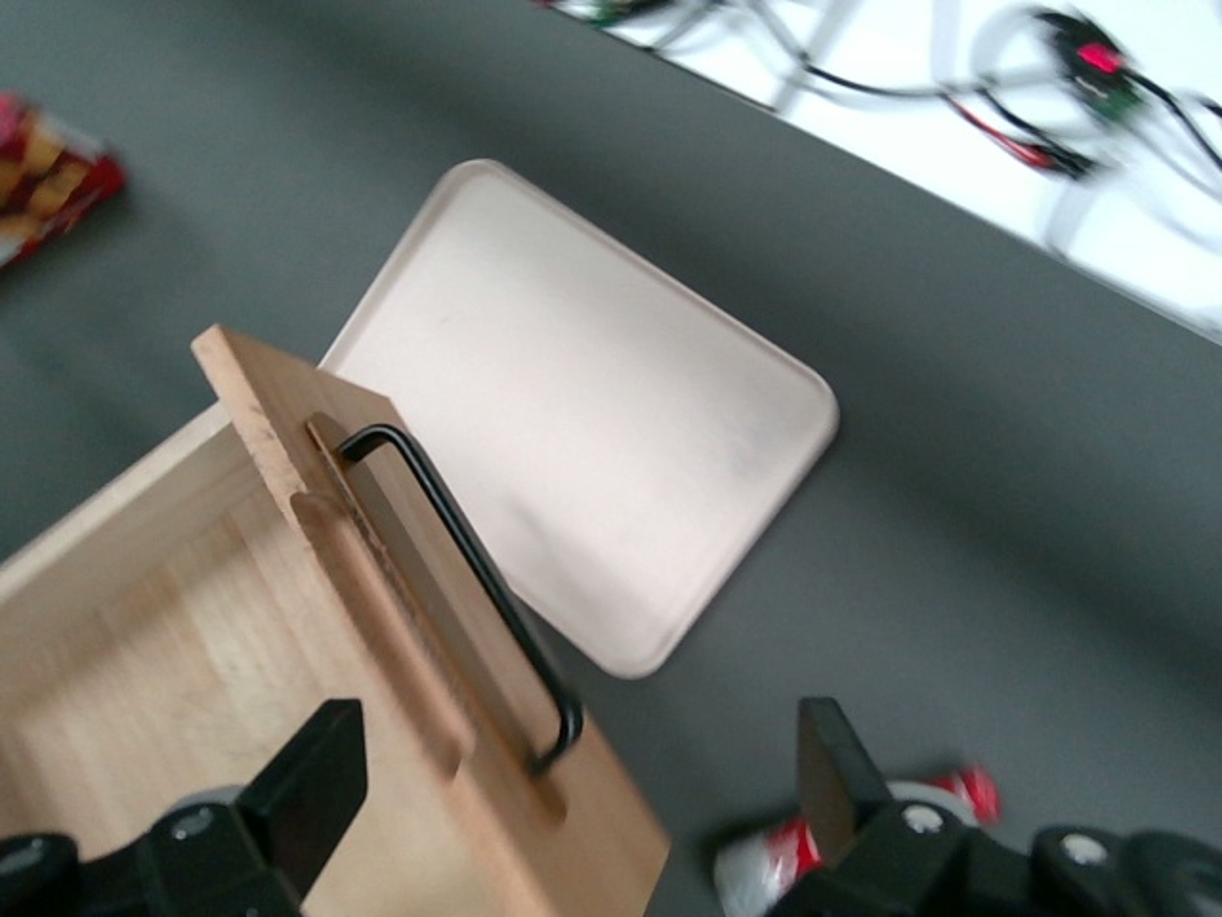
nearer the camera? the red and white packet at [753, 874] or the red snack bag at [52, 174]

the red and white packet

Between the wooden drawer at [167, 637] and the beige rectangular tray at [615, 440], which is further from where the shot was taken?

the beige rectangular tray

